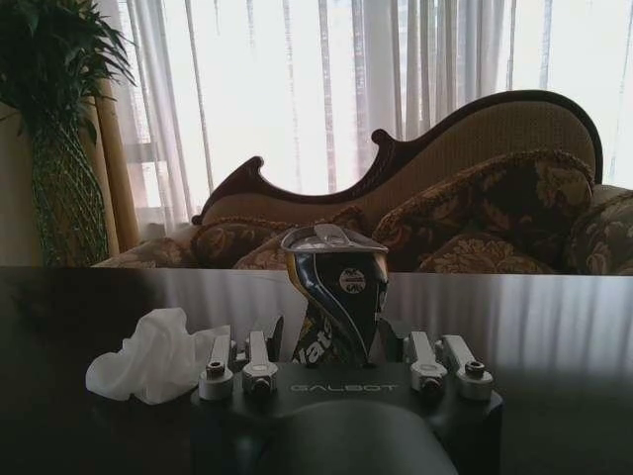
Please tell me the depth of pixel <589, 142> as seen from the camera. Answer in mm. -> ~1372 mm
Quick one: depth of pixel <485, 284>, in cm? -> ~38 cm
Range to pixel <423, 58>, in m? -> ~2.00 m
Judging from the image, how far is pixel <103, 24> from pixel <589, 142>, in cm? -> ~209 cm
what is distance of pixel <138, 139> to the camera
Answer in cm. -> ~250 cm
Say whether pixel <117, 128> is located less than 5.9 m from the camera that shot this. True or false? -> True
